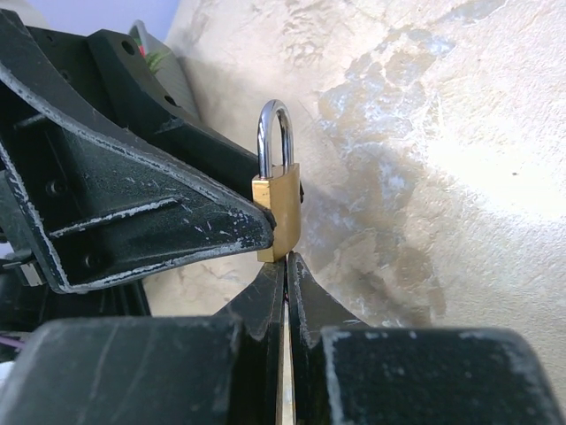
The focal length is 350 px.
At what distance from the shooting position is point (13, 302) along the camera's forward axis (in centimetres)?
37.4

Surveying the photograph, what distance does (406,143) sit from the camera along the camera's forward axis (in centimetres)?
17.3

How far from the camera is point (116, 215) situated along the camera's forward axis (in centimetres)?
12.6

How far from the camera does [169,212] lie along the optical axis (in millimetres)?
126

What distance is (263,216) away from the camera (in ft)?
0.392

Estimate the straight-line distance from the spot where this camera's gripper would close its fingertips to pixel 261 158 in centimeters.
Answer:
4.9

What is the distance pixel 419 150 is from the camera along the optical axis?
166 millimetres

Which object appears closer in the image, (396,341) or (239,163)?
(396,341)

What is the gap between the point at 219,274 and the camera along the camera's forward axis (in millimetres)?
282

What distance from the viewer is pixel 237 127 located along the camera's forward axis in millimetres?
315

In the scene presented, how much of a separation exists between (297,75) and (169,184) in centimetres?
17.4

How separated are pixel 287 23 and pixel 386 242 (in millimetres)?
216

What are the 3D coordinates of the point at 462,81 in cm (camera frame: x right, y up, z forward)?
(7.9, 6.3, 15.7)

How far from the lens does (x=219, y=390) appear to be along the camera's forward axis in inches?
1.24

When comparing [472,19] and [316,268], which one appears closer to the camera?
[472,19]

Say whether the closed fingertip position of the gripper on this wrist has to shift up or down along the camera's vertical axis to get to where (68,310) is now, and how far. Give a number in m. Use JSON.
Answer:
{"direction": "down", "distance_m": 0.094}

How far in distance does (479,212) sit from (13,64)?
0.569 ft

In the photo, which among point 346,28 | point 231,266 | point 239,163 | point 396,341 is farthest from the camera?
point 231,266

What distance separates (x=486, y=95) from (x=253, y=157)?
0.104 meters

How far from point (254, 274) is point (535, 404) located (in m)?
0.224

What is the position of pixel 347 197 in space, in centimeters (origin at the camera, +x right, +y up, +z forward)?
(3.2, 1.2, 19.5)

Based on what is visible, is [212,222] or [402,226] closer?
[212,222]

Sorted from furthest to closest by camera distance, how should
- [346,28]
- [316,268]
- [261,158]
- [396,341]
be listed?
[346,28] → [316,268] → [261,158] → [396,341]

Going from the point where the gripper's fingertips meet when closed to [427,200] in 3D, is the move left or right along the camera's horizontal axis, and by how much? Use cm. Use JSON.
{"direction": "right", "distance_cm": 6.4}

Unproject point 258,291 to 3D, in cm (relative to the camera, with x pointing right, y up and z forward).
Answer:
(-0.9, -2.1, 9.8)

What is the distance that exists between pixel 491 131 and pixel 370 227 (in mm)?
69

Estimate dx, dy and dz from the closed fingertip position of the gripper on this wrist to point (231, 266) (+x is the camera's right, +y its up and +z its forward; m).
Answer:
(-0.045, -0.020, 0.123)
